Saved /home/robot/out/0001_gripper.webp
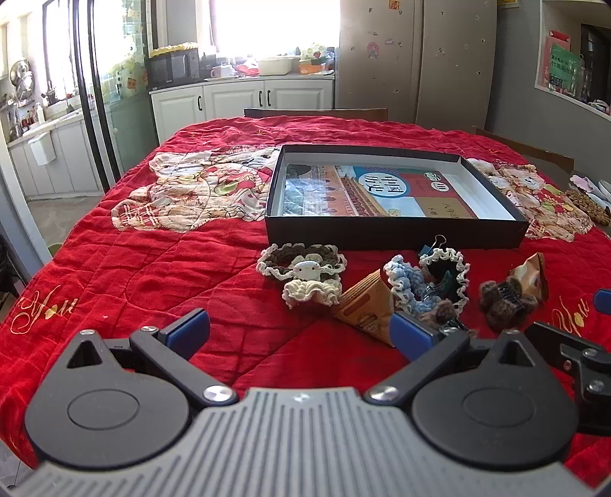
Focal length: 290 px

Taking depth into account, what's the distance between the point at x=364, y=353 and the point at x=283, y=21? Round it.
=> About 2.4 m
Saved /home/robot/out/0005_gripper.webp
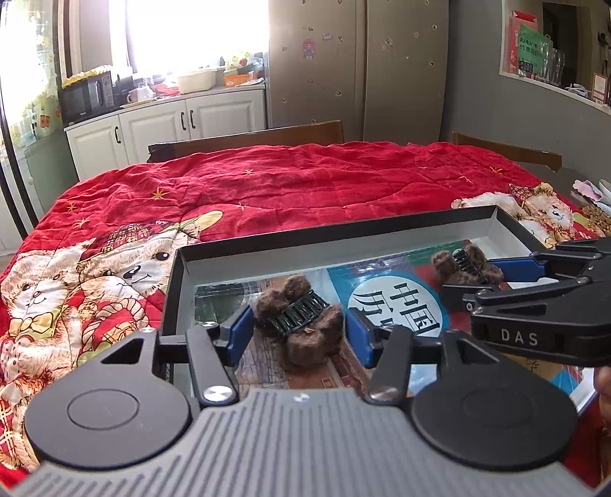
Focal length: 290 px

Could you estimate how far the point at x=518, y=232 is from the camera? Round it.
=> About 0.2 m
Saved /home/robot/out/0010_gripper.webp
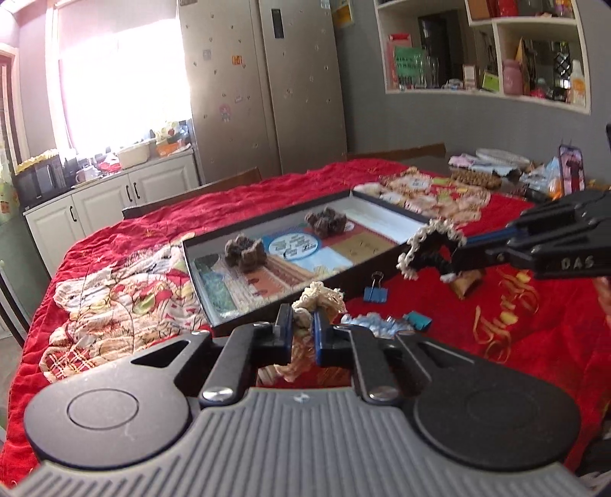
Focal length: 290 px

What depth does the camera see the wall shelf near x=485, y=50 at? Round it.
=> About 1.5 m
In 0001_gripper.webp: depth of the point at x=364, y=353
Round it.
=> About 0.2 m
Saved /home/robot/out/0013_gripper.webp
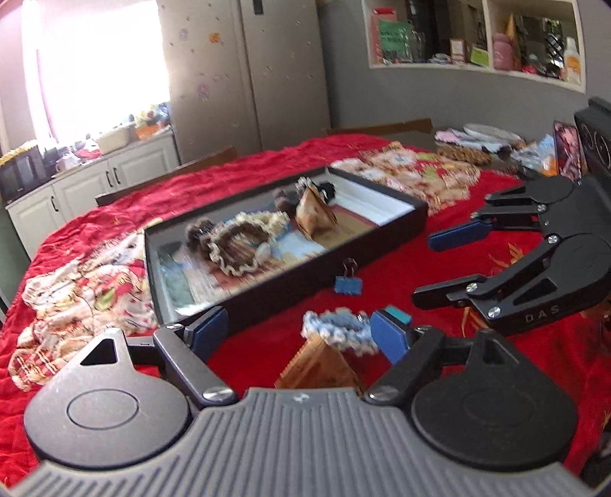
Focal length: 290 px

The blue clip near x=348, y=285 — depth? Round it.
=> About 0.3 m
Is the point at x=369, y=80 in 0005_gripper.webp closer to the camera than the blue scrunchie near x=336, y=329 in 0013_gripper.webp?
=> No
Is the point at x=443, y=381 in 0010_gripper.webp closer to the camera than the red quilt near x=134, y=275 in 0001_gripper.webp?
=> Yes
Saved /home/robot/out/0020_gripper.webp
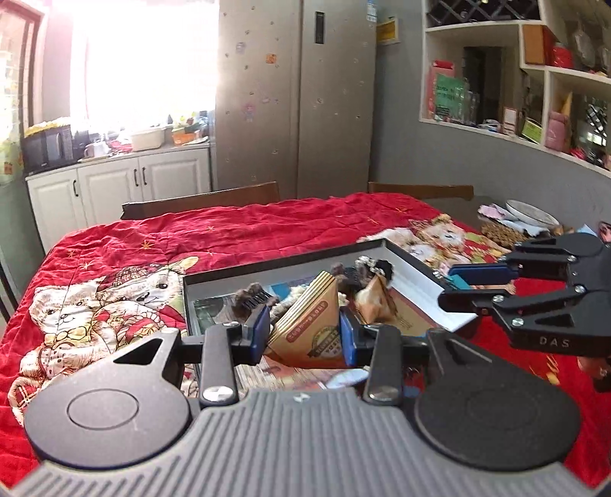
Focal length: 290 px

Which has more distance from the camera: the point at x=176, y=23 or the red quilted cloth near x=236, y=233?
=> The point at x=176, y=23
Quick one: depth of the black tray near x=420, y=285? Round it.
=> About 0.4 m
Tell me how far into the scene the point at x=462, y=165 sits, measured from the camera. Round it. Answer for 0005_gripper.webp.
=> About 0.5 m
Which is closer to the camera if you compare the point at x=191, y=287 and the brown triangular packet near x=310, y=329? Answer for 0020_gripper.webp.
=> The brown triangular packet near x=310, y=329
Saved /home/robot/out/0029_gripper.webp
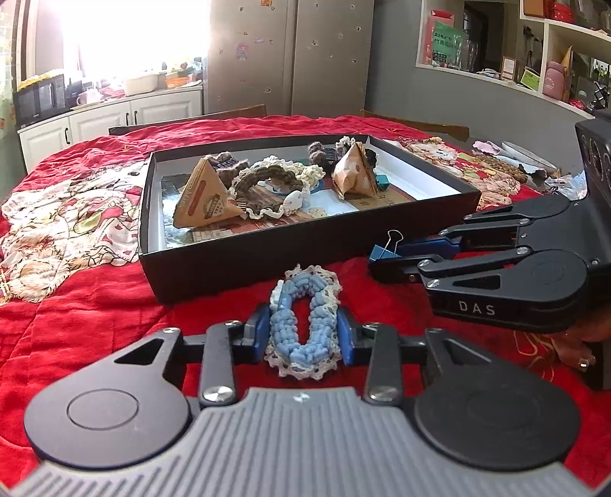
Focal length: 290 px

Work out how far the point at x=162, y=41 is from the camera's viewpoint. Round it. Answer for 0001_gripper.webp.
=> About 1.7 m
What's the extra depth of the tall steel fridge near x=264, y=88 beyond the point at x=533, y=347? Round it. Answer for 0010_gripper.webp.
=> About 1.2 m
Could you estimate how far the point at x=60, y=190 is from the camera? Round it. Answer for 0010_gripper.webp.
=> About 1.4 m
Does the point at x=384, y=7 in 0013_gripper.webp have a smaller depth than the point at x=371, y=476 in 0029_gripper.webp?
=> No
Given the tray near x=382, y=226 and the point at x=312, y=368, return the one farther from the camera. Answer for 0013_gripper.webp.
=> The tray near x=382, y=226
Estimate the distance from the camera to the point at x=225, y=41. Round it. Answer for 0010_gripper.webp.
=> About 1.2 m
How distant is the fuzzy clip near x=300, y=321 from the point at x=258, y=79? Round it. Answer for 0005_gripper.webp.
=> About 1.7 m
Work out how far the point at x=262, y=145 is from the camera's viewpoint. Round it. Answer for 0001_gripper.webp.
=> About 0.6 m
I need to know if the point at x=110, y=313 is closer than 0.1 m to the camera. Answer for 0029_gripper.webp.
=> No
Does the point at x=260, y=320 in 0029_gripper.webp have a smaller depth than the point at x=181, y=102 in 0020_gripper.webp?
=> Yes
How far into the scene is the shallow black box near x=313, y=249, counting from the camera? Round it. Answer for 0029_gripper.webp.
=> About 0.2 m
